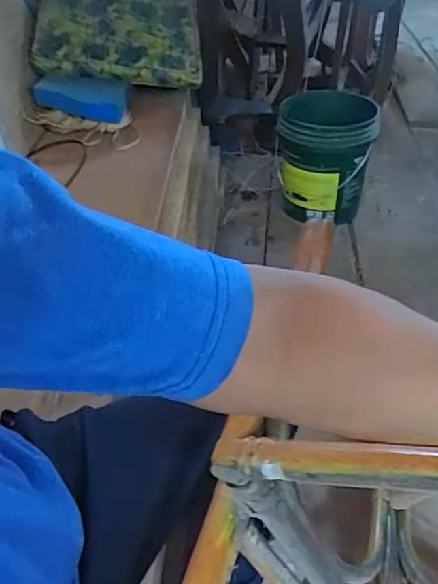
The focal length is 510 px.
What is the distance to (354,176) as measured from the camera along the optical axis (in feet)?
4.836

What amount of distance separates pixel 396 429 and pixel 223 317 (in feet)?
0.396

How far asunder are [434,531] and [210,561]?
1.889 ft

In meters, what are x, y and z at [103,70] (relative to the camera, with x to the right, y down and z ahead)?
(-0.311, -0.600, 1.431)

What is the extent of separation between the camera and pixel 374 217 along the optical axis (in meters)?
1.596

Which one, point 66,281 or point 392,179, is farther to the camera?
point 392,179

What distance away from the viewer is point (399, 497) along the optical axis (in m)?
0.813

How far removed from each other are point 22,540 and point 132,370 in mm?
191

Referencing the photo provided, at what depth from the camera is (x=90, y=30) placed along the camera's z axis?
1.448 meters

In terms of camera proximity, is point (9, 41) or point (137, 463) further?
point (9, 41)

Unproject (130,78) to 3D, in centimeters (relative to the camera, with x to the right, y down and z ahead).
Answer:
(-24.1, -58.8, 145.0)

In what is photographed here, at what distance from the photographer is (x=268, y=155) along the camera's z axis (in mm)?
1828

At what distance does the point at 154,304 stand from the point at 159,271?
0.016 metres

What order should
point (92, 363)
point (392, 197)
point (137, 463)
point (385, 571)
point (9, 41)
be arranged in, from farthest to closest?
point (392, 197)
point (9, 41)
point (385, 571)
point (137, 463)
point (92, 363)

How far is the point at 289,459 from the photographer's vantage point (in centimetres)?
41.4

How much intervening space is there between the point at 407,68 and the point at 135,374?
2.641 m

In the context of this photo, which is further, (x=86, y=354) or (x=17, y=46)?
(x=17, y=46)

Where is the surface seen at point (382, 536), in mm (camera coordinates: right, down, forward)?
(245, 367, 745)

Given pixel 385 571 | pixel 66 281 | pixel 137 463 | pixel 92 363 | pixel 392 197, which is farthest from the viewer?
pixel 392 197

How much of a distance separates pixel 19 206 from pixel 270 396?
0.490ft

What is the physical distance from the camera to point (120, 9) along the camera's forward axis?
1.464 m

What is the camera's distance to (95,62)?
1.421m

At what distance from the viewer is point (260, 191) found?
1.654m
